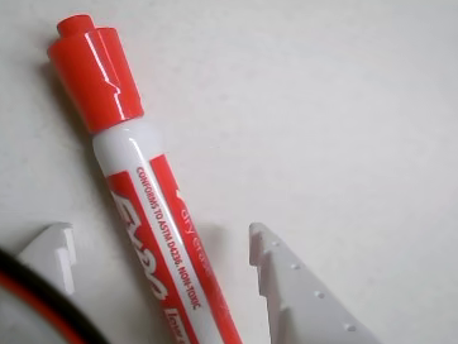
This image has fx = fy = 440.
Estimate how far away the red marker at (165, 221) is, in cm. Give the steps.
Physical size: about 1.9 cm
Opposite edges: (129, 238), (188, 212)
Apparent size = sqrt((188 - 129)^2 + (238 - 212)^2) = 64 px
Distance from the camera = focal length * physical size / apparent size = 440 * 1.9 / 64 = 13.1 cm
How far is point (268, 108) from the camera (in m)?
0.153
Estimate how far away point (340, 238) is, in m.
0.162
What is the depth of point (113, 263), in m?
0.140
